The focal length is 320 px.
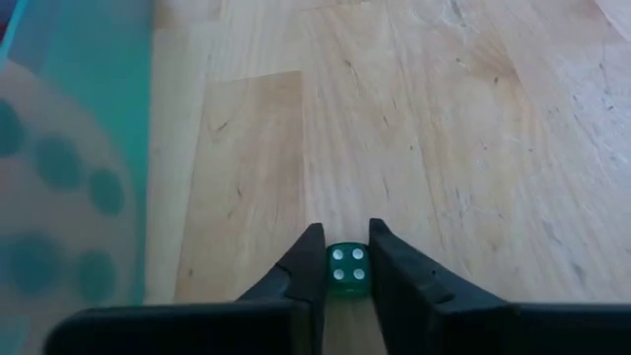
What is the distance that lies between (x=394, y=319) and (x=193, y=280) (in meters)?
0.078

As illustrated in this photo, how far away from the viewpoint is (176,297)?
0.391ft

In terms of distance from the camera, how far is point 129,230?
116 millimetres

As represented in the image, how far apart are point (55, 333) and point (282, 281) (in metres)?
0.039

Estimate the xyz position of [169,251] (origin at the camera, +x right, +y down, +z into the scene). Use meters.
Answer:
(-0.059, 0.028, 0.125)

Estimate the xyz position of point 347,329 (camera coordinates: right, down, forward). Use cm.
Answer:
(0.9, 4.8, 10.2)

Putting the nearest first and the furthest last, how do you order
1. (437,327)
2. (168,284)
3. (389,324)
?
1. (437,327)
2. (389,324)
3. (168,284)

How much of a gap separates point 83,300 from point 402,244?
3.59 inches

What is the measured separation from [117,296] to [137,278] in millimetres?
12

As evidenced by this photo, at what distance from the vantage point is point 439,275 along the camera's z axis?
0.230 ft

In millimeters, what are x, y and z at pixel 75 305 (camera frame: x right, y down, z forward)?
(-67, 34, 87)

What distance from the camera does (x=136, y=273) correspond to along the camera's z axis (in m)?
0.115

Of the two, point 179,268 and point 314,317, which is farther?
point 179,268

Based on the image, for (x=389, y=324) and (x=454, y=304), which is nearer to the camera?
(x=454, y=304)

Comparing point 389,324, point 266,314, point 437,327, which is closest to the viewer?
point 266,314

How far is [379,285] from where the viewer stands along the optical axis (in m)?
0.090

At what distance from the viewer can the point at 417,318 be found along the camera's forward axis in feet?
0.213

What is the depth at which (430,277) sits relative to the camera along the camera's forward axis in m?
0.069

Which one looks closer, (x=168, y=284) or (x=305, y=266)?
(x=305, y=266)

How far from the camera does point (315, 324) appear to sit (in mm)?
65

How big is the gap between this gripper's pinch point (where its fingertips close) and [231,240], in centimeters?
4.7

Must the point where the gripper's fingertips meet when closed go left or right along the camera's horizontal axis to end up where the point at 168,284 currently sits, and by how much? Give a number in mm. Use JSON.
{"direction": "left", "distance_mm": 67}

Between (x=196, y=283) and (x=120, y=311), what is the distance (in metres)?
0.091

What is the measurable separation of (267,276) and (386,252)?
0.032m

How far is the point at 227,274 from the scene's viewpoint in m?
0.120

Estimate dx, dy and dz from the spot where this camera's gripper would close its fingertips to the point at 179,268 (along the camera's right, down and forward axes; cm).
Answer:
(-6.3, 1.5, 1.3)
